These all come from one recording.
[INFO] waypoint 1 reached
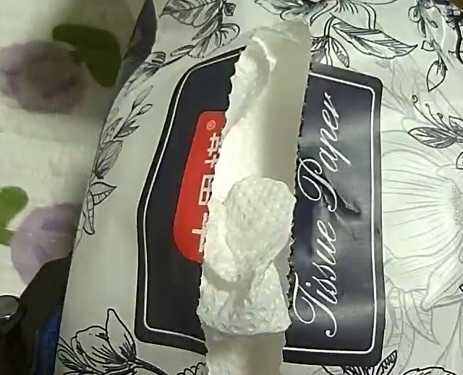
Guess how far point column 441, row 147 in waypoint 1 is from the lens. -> I'd say 0.081 m.
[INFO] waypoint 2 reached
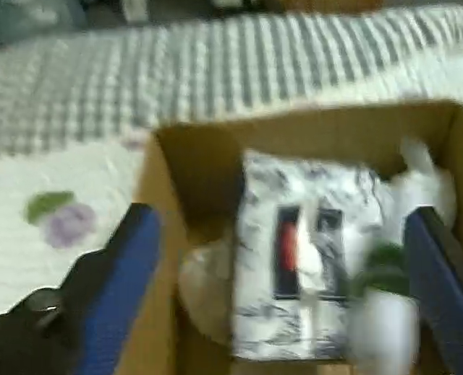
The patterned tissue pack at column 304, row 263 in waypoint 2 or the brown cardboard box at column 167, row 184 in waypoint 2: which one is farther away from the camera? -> That's the brown cardboard box.
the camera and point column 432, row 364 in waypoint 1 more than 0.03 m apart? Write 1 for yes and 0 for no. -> 1
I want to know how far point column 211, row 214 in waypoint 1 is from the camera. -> Depth: 0.075 m.
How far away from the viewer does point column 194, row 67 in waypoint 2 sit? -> Somewhere near 0.455 m.
